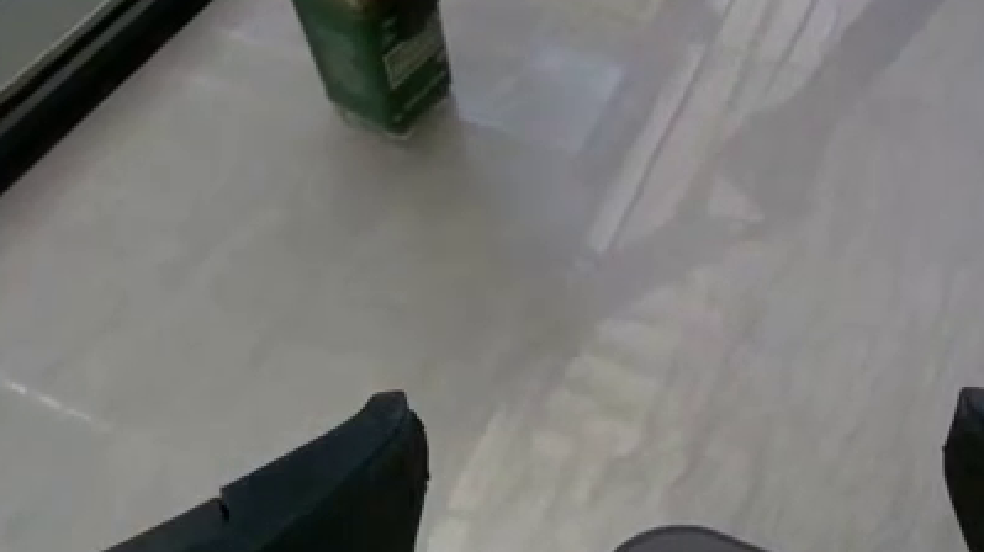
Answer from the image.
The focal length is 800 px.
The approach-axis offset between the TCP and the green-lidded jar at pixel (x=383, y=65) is 9.1 inches.
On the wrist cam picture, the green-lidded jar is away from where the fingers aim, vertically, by 1.3 inches up.
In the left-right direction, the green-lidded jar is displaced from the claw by 4.0 inches to the left.
